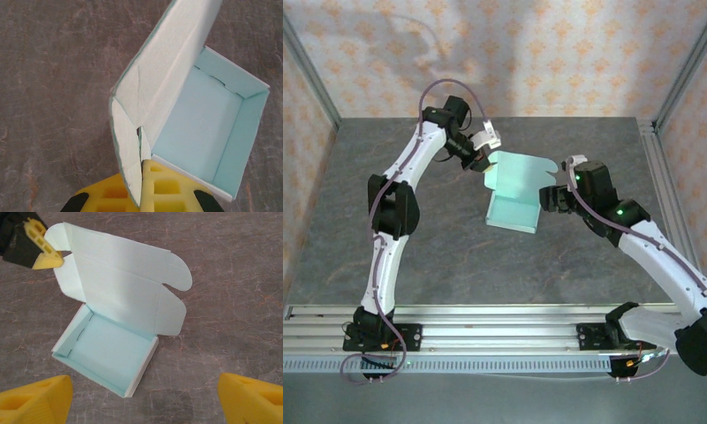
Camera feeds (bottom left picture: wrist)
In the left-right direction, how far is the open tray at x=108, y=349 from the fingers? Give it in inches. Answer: Approximately 2.5 in left.
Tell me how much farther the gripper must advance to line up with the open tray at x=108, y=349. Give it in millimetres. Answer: 192 mm ahead.
